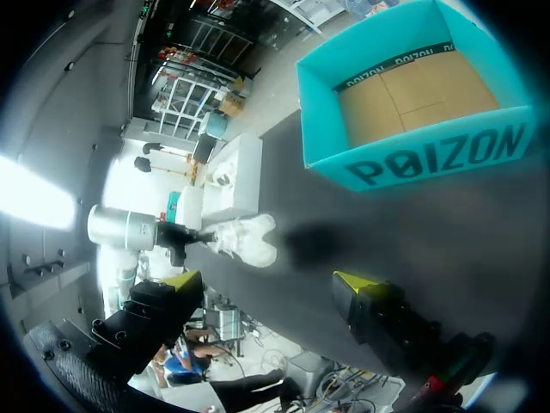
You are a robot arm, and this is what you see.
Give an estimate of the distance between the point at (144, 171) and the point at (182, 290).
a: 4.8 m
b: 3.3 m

a

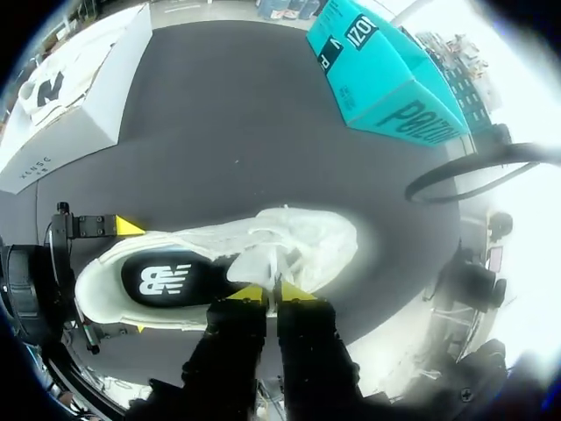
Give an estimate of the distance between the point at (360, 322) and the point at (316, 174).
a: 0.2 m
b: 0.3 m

b

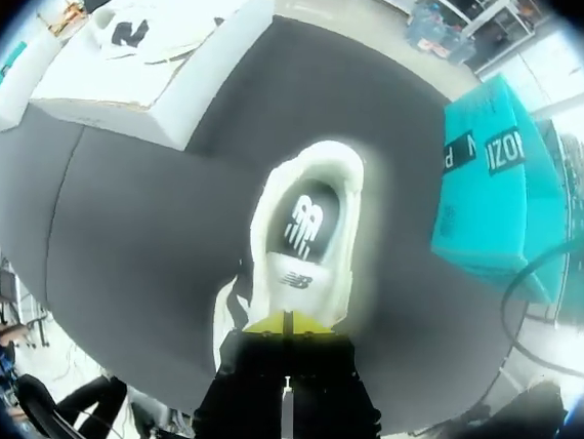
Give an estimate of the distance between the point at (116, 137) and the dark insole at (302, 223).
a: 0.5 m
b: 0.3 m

b

